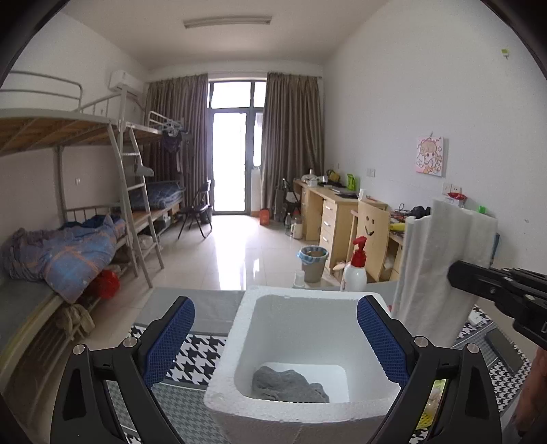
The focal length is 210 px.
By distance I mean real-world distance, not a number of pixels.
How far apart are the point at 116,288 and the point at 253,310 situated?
69.10 inches

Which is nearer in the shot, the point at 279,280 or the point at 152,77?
the point at 279,280

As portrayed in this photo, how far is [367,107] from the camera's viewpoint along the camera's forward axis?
1.99 metres

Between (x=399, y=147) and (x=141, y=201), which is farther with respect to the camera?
(x=141, y=201)

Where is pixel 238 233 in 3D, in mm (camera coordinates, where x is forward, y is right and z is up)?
(3091, -552, 71)

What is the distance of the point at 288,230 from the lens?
3.23 m

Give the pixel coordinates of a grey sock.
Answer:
[289, 384]

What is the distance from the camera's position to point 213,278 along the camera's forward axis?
192.8 centimetres

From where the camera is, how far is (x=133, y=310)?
4.307 ft

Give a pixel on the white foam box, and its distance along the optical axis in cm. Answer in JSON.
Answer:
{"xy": [308, 292], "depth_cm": 26.0}

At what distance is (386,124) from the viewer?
1.71 metres

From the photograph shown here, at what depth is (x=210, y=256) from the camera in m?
2.34

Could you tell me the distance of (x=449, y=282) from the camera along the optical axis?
0.11m

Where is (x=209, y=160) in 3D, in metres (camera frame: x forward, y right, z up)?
(3.514, -1.205, 1.416)

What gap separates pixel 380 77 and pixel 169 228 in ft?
11.91

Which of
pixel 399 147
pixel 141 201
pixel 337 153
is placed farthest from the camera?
pixel 337 153

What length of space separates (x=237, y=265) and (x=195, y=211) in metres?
1.15

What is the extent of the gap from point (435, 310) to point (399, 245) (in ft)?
3.36

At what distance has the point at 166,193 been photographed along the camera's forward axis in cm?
292.3
